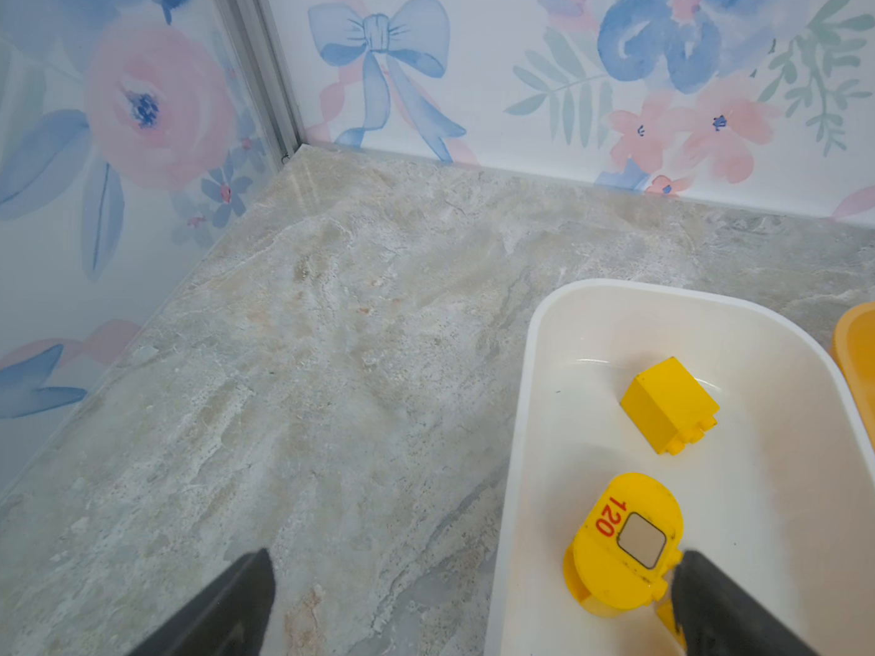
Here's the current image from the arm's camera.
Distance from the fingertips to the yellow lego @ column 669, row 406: 18.8 cm.
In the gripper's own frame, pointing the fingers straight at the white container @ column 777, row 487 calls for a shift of 17.6 cm right and 9.1 cm down.
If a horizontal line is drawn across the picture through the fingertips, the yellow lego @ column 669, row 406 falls above it.
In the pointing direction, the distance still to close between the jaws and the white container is 11.2 cm.
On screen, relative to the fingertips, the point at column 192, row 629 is lower.
